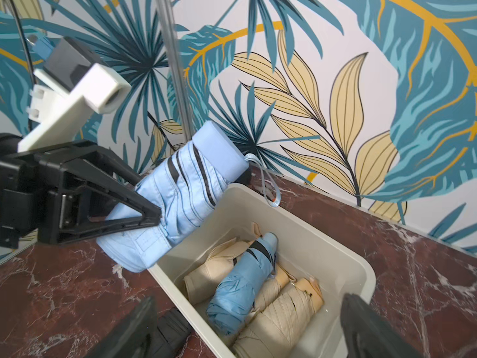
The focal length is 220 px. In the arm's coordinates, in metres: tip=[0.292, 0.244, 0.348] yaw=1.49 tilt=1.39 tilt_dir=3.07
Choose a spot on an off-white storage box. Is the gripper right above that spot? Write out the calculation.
Off-white storage box: pixel (311, 252)
Where the gripper would land: below the picture
Offset right in the picture ≈ 0.103 m
Offset up in the picture ≈ 0.190 m
Picture right, in the arm's axes = (cos(yaw), sin(yaw)) = (cos(1.49), sin(1.49)) = (0.081, 0.997)
Picture up, in the arm's axes = (-sin(yaw), cos(yaw)) = (-0.997, 0.081)
Move = offset right × picture right + offset up × picture up = 0.103 × (0.081, 0.997) + 0.190 × (-0.997, 0.081) = (-0.181, 0.118) m
Target = tip + move = (0.292, 0.244) + (-0.181, 0.118) = (0.111, 0.362) m
Length of the move = √((-0.181)² + 0.118²) = 0.216 m
Lined up (within 0.02 m)? 0.216 ≥ 0.02, so no
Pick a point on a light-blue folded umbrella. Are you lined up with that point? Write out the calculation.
Light-blue folded umbrella: pixel (180, 187)
Where the gripper would land: below the picture
Offset right in the picture ≈ -0.065 m
Offset up in the picture ≈ 0.110 m
Picture right, in the arm's axes = (cos(yaw), sin(yaw)) = (cos(1.49), sin(1.49)) = (0.081, 0.997)
Picture up, in the arm's axes = (-sin(yaw), cos(yaw)) = (-0.997, 0.081)
Move = offset right × picture right + offset up × picture up = -0.065 × (0.081, 0.997) + 0.110 × (-0.997, 0.081) = (-0.115, -0.056) m
Target = tip + move = (0.292, 0.244) + (-0.115, -0.056) = (0.177, 0.188) m
Length of the move = √((-0.115)² + (-0.056)²) = 0.128 m
Lined up (within 0.02 m)? 0.128 ≥ 0.02, so no
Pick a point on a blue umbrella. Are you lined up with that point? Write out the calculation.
Blue umbrella: pixel (240, 293)
Where the gripper would land: below the picture
Offset right in the picture ≈ -0.016 m
Offset up in the picture ≈ 0.129 m
Picture right, in the arm's axes = (cos(yaw), sin(yaw)) = (cos(1.49), sin(1.49)) = (0.081, 0.997)
Picture up, in the arm's axes = (-sin(yaw), cos(yaw)) = (-0.997, 0.081)
Move = offset right × picture right + offset up × picture up = -0.016 × (0.081, 0.997) + 0.129 × (-0.997, 0.081) = (-0.130, -0.006) m
Target = tip + move = (0.292, 0.244) + (-0.130, -0.006) = (0.162, 0.238) m
Length of the move = √((-0.130)² + (-0.006)²) = 0.130 m
Lined up (within 0.02 m)? 0.130 ≥ 0.02, so no
